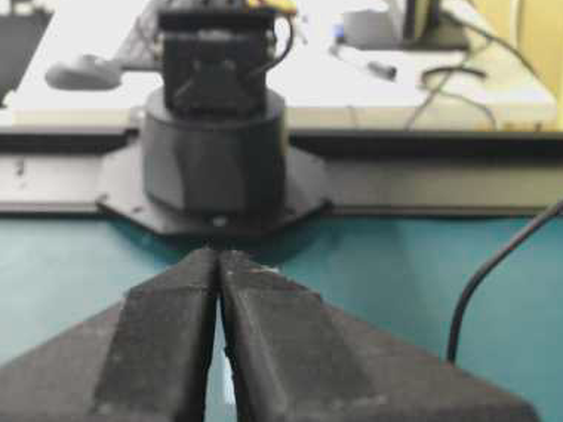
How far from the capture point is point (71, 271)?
67.4 cm

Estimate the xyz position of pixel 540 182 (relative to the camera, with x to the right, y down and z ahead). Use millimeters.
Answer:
(220, -23, 839)

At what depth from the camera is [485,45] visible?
4.236 ft

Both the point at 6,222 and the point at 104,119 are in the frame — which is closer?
the point at 6,222

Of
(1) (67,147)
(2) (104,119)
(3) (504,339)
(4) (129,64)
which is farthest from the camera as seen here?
(4) (129,64)

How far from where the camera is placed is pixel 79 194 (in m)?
0.789

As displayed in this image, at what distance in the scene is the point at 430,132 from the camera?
884 mm

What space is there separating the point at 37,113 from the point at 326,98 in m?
0.318

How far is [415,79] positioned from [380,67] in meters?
0.044

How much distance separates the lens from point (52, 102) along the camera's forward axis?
1037 millimetres

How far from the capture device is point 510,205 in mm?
796

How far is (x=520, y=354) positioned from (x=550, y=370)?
0.072 ft

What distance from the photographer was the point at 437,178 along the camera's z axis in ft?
2.757

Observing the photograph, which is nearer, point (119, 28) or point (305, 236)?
point (305, 236)

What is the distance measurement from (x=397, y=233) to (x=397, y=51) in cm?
56.2

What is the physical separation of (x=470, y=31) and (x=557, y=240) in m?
0.650

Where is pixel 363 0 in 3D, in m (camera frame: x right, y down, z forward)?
(0.122, -0.315, 1.475)

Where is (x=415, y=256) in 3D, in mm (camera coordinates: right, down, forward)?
(98, 34, 713)

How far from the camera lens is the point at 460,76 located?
1.187 metres

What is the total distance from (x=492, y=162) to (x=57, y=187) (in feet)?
1.259

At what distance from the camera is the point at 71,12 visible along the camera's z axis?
1334 millimetres

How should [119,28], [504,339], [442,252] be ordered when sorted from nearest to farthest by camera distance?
1. [504,339]
2. [442,252]
3. [119,28]

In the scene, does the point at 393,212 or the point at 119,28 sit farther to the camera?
the point at 119,28
